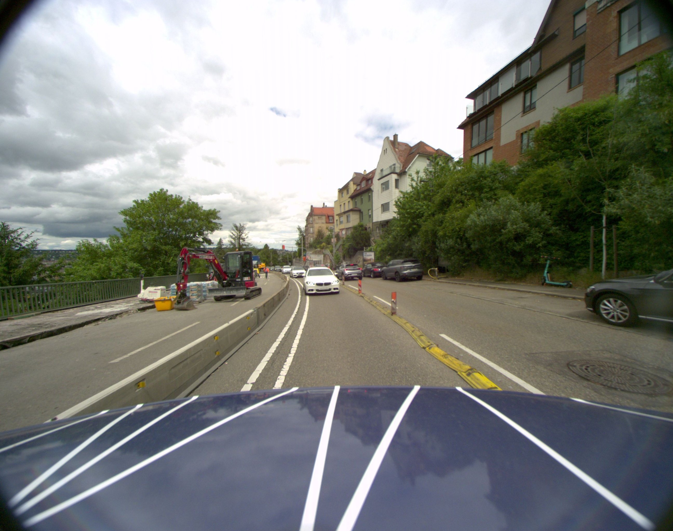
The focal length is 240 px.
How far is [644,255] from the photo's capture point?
6621 mm

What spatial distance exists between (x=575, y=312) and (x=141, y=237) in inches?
1058

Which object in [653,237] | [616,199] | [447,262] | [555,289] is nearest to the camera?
[653,237]

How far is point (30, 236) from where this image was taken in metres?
19.2

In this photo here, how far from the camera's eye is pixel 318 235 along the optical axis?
74570 mm

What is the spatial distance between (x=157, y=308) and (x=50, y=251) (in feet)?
67.0

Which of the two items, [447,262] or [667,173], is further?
[447,262]

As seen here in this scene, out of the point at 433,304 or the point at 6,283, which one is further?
the point at 6,283

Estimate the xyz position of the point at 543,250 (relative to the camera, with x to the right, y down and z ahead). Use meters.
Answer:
(9.59, -0.83, 11.01)

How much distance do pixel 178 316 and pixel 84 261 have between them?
17.2 m

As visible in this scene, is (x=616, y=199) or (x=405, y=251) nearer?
(x=616, y=199)

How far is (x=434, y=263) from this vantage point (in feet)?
62.2

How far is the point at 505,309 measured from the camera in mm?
7234

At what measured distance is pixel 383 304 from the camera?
30.9 ft

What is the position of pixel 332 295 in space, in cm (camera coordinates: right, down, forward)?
(-26, 148, 1252)

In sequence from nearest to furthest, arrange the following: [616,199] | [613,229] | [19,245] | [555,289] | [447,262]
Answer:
[616,199]
[613,229]
[555,289]
[447,262]
[19,245]

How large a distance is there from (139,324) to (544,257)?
608 inches

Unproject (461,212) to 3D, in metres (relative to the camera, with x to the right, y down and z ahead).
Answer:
(7.34, -3.28, 13.99)

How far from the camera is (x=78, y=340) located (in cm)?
623

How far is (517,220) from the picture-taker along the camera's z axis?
9983 mm

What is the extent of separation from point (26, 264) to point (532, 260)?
33080mm

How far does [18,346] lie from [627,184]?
58.3 ft

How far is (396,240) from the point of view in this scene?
76.9 ft
